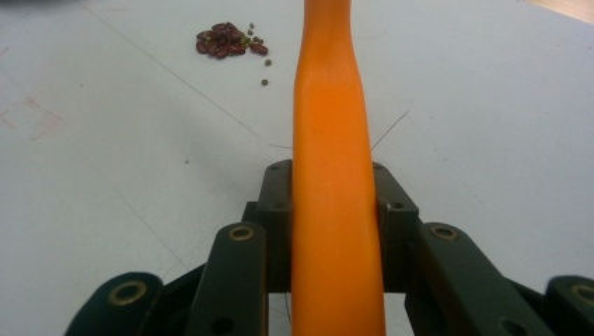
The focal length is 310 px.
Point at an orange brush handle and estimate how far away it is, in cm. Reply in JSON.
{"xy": [336, 287], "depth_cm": 7.2}
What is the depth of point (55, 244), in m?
0.18
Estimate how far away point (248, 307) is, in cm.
5.0
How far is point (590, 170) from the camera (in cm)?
20.4
